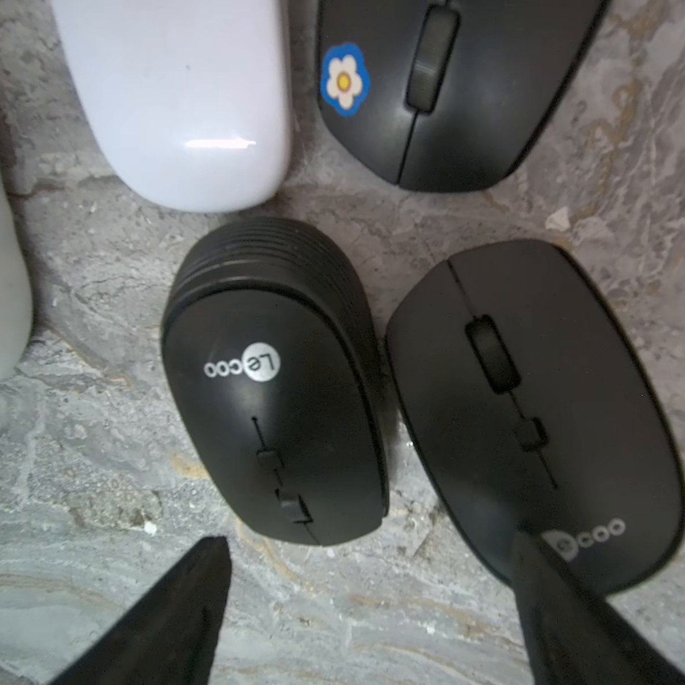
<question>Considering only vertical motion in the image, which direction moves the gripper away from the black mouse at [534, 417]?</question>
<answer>down</answer>
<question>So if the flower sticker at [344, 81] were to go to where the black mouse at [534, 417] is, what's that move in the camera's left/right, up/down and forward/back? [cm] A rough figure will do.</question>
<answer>right: 5 centimetres, then down: 7 centimetres, then forward: 0 centimetres</answer>
